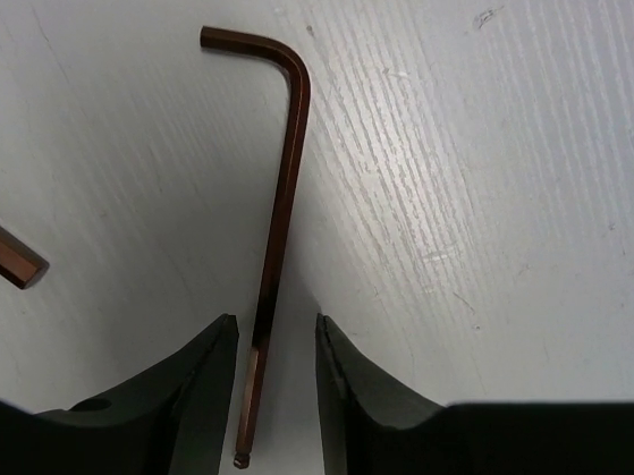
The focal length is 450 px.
> Find the left/right offset of the dark L-shaped hex key at column 214, row 37 relative to the tips of the gripper. Reply in plain English.
1.7 centimeters left, roughly.
> What advance is still needed to bring the fingertips level with the dark L-shaped hex key at column 214, row 37? Reply in plain English.
Close to 5.4 centimeters.
